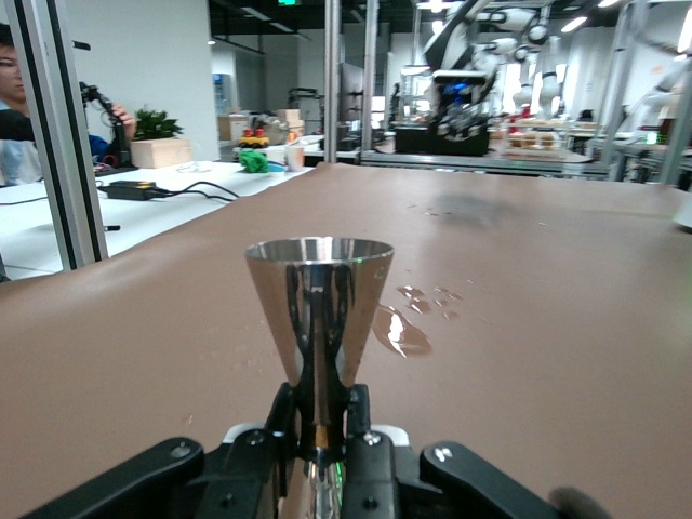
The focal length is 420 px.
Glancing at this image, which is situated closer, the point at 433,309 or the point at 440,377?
the point at 440,377

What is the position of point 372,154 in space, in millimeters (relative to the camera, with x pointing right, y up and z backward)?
(117, 556, -2120)

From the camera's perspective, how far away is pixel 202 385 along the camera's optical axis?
334mm

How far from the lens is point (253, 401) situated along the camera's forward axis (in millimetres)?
319

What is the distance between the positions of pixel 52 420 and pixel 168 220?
611 millimetres

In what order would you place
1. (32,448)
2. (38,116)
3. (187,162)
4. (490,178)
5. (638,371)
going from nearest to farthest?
(32,448), (638,371), (38,116), (490,178), (187,162)

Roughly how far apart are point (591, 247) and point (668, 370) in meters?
0.389

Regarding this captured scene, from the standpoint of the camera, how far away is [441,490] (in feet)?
0.340

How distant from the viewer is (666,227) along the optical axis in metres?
0.854

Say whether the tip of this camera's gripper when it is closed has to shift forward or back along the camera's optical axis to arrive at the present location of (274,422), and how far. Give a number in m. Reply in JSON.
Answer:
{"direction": "back", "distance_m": 0.033}

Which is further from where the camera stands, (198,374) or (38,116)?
(38,116)

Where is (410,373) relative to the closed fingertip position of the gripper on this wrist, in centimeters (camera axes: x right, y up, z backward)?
(6.2, -3.1, -19.4)

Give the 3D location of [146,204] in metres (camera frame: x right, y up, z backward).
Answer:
(-0.473, 0.138, -0.973)

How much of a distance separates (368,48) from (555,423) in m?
2.085

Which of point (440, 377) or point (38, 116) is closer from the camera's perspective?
point (440, 377)

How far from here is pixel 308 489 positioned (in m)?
0.135

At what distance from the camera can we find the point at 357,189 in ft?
3.778

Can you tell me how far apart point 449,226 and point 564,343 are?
1.417 ft

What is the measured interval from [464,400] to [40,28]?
0.552m

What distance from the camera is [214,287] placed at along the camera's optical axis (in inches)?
20.31

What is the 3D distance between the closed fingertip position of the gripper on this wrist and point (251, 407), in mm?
167

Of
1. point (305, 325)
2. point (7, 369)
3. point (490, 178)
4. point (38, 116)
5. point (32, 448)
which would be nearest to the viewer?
point (305, 325)

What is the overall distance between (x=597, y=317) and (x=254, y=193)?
0.885 meters

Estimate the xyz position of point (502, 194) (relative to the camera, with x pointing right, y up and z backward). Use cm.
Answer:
(42.1, 19.2, -115.0)

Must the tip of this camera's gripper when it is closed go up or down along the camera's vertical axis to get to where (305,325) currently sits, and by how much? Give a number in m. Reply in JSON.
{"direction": "up", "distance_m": 0.045}

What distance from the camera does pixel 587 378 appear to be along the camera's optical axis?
356mm

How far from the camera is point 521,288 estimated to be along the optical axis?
0.538 m
